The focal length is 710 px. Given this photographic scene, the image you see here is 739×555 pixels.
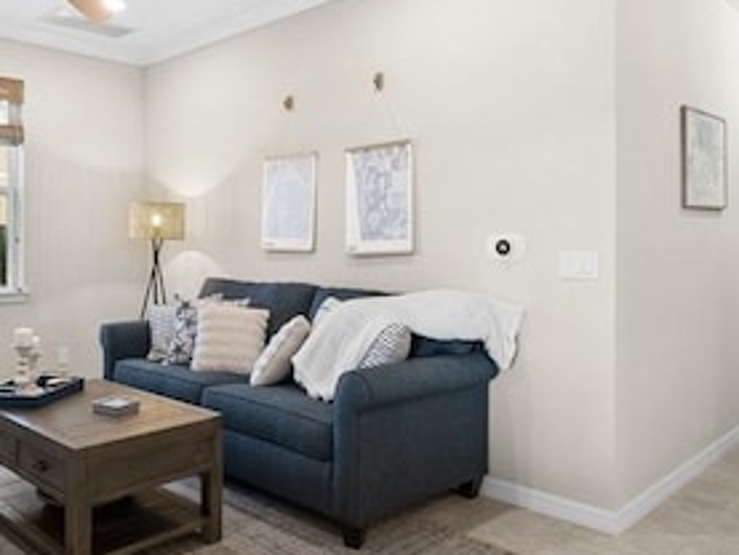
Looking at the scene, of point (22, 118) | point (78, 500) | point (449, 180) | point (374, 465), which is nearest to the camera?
point (78, 500)

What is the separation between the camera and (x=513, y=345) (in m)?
3.40

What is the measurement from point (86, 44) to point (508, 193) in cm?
346

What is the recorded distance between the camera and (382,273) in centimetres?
399

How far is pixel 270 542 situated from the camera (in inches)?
112

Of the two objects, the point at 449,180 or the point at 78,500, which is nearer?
the point at 78,500

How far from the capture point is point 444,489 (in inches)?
125

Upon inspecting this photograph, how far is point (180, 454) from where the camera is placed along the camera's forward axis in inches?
105

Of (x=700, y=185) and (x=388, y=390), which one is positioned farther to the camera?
(x=700, y=185)

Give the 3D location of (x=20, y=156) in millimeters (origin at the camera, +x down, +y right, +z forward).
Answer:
(-863, -2498, 4718)

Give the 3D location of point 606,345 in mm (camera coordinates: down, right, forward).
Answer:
(278, 971, 3177)

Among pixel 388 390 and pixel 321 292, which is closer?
pixel 388 390

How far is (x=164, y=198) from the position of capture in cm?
541

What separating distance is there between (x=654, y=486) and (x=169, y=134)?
397 cm

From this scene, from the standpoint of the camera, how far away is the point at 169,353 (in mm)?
4029

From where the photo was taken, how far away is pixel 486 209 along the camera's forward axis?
11.5ft

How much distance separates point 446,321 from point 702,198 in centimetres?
158

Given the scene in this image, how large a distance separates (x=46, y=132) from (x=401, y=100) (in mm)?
2727

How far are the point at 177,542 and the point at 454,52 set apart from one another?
2601 mm

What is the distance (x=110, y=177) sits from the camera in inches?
210

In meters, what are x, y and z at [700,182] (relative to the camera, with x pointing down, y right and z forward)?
(-0.50, 1.67, 3.91)

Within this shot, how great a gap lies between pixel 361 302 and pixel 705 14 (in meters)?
2.43

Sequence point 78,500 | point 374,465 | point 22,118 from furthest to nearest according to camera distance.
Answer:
point 22,118, point 374,465, point 78,500
